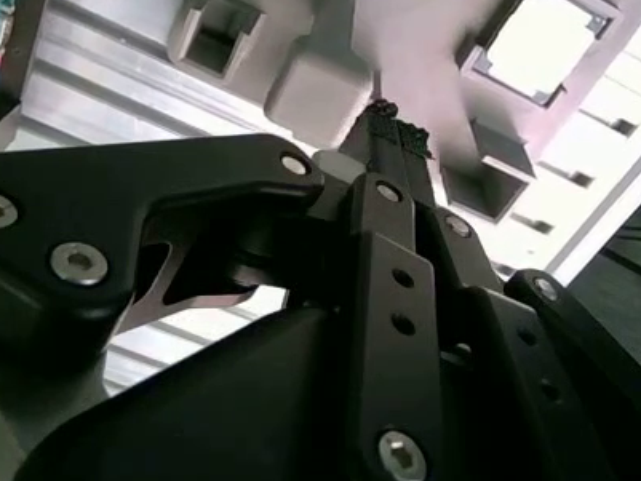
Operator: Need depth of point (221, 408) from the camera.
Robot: 0.069 metres
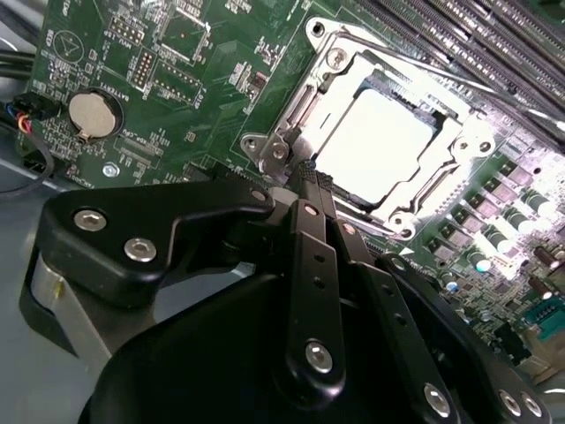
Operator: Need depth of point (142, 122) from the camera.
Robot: 0.159 metres
